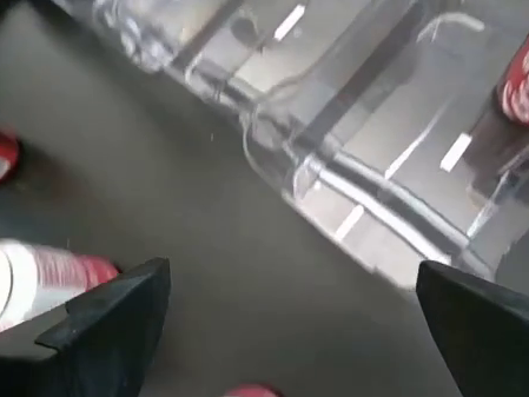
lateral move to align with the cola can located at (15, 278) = Left: 17.5 cm.
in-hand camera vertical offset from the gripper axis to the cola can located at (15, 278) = Down: 8.0 cm.
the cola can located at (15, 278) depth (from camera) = 25.6 cm.
